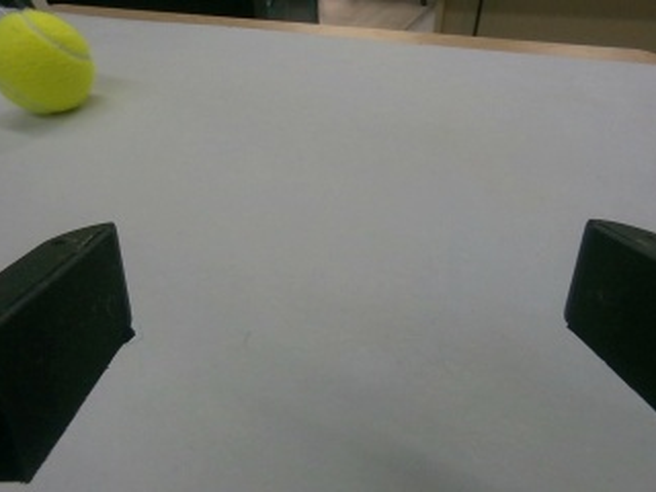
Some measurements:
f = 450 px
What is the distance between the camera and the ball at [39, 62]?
About 28.3 centimeters.
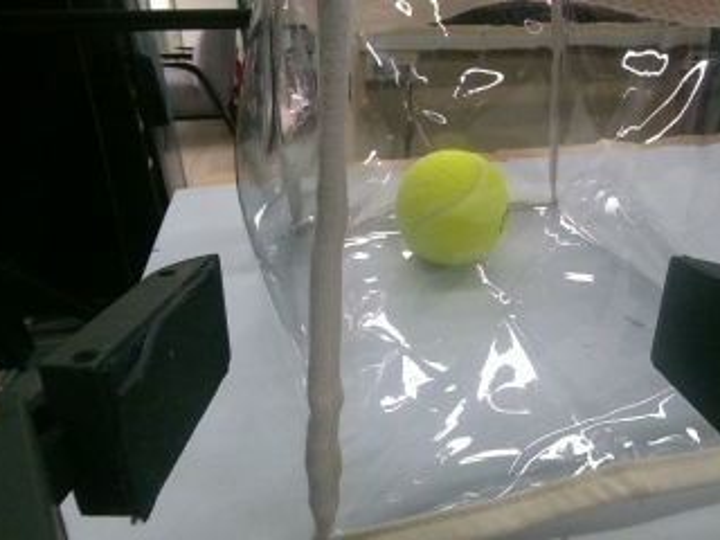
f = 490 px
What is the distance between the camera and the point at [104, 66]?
About 90.0 centimeters.
